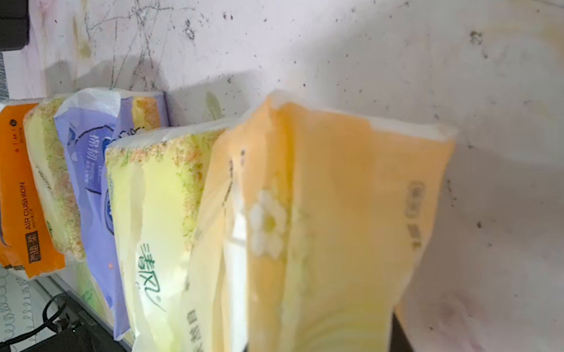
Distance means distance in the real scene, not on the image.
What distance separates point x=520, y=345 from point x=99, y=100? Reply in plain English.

About 10.7 inches.

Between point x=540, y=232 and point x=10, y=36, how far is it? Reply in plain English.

I'd say 22.5 inches.

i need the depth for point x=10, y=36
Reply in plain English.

Point x=10, y=36 sits about 19.0 inches away.

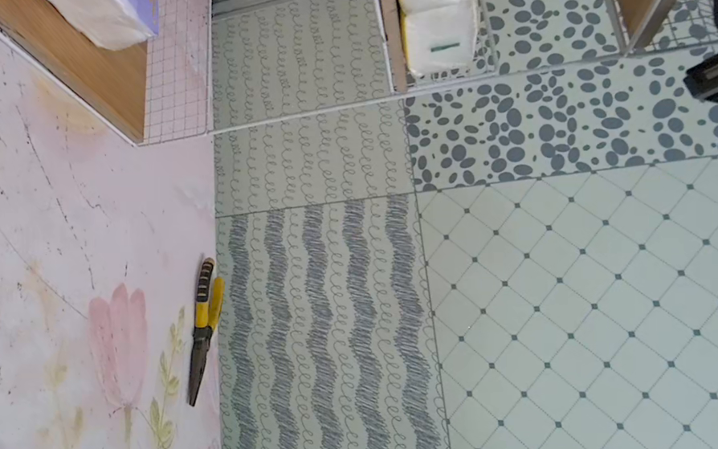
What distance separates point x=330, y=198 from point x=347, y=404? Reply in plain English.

About 10.1 inches.

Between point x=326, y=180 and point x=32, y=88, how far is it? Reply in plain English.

I'd say 19.5 inches.

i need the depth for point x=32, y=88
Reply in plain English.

Point x=32, y=88 sits about 13.3 inches away.

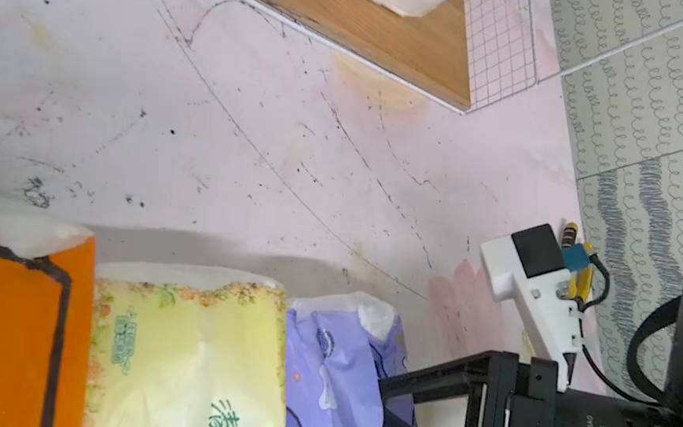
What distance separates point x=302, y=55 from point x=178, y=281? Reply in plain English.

About 7.8 inches.

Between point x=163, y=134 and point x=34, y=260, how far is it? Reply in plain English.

I'd say 5.2 inches.

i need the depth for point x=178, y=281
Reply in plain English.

Point x=178, y=281 sits about 8.4 inches away.

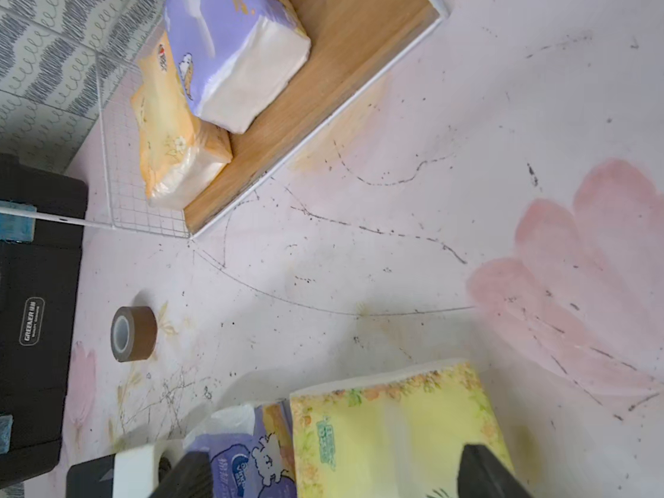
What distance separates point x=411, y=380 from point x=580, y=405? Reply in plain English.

About 3.3 inches.

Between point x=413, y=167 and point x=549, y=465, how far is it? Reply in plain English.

I'd say 6.8 inches.

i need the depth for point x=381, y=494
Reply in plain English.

Point x=381, y=494 sits about 6.9 inches away.

